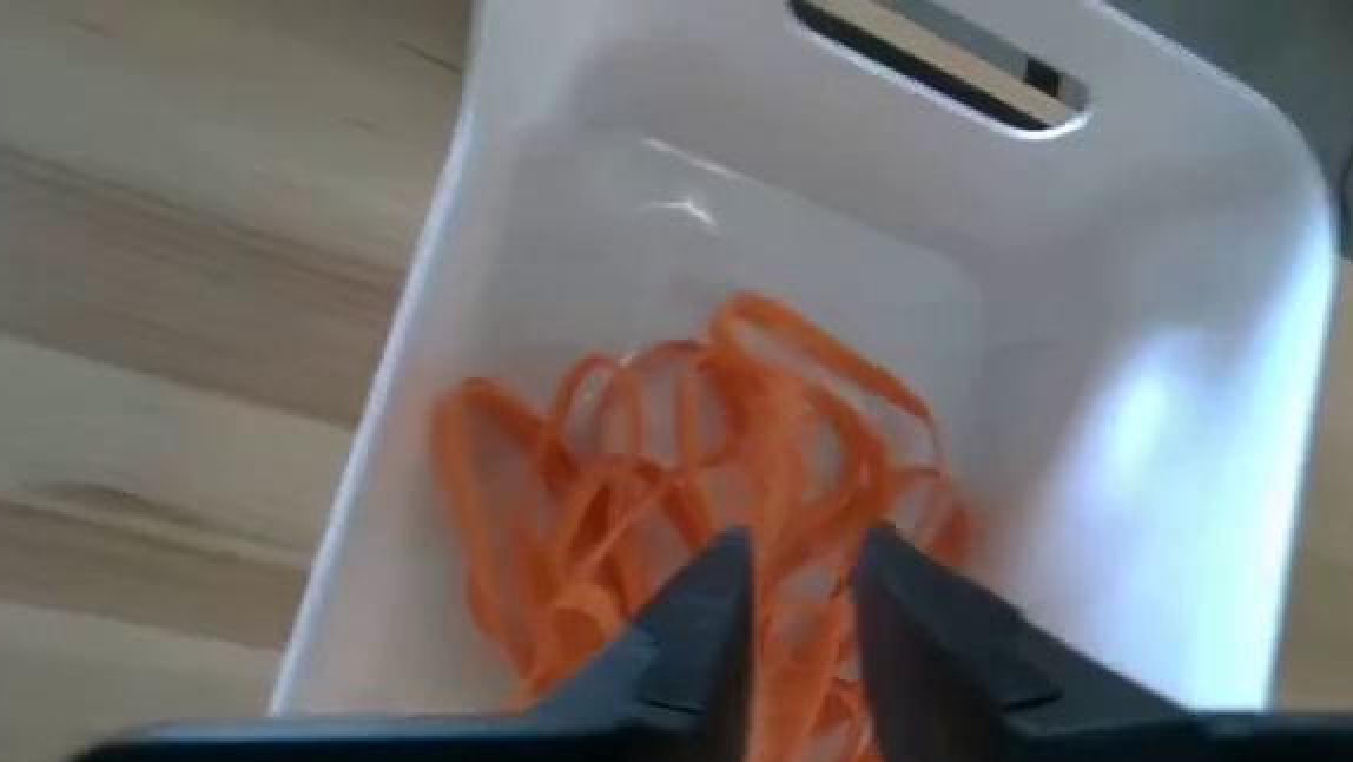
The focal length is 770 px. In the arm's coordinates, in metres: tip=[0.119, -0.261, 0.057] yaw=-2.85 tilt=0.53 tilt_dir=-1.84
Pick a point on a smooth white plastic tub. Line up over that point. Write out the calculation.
Smooth white plastic tub: at (1073, 270)
Going straight down, the gripper lands at: (702, 533)
Offset right in the picture ≈ 0.074 m
Offset up in the picture ≈ 0.057 m
Picture right, in the arm's axes = (cos(yaw), sin(yaw)) = (cos(-2.85), sin(-2.85)) = (-0.958, -0.287)
Picture up, in the arm's axes = (-sin(yaw), cos(yaw)) = (0.287, -0.958)
Move = offset right × picture right + offset up × picture up = 0.074 × (-0.958, -0.287) + 0.057 × (0.287, -0.958) = (-0.055, -0.076) m
New position = tip + move = (0.119, -0.261) + (-0.055, -0.076) = (0.064, -0.337) m
Length of the move = √((-0.055)² + (-0.076)²) = 0.094 m
Already lined up (within 0.02 m)? 0.094 ≥ 0.02, so no
